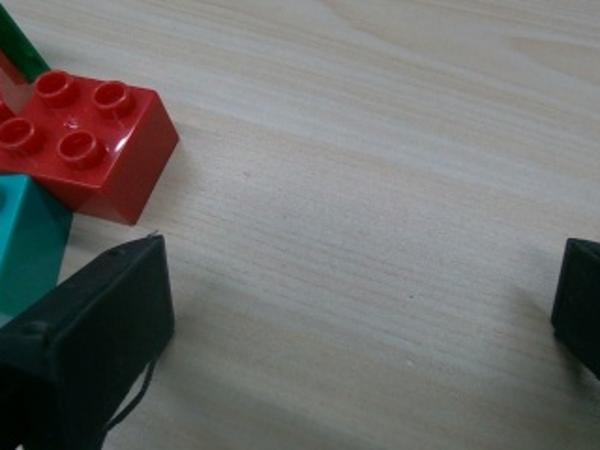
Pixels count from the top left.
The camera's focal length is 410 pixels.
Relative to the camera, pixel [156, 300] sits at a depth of 7.9cm.
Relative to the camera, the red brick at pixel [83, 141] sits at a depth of 10.0cm.
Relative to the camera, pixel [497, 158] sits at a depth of 11.7cm.
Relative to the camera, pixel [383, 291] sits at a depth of 10.1cm.
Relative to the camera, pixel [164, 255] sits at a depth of 8.2cm.
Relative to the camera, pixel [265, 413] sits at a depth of 9.0cm.
